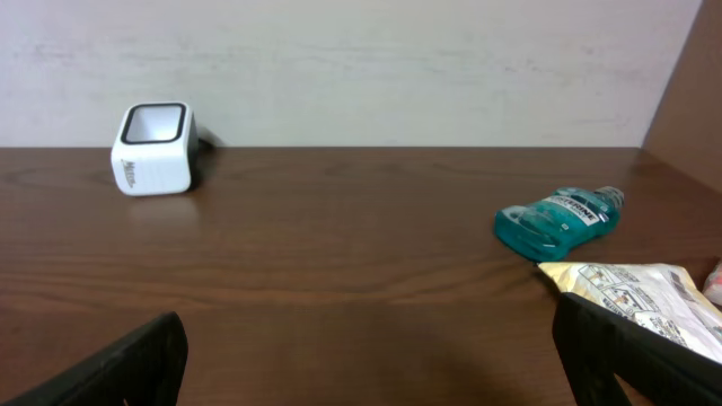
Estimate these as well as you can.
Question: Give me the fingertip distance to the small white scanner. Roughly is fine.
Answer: approx. 0.44 meters

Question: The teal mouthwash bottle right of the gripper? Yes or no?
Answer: yes

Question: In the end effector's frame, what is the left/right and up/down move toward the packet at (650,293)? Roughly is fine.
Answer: right 0.21 meters and down 0.10 meters

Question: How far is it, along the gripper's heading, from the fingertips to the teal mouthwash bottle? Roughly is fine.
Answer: approx. 0.25 meters

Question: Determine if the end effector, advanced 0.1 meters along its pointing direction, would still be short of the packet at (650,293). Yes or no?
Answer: yes

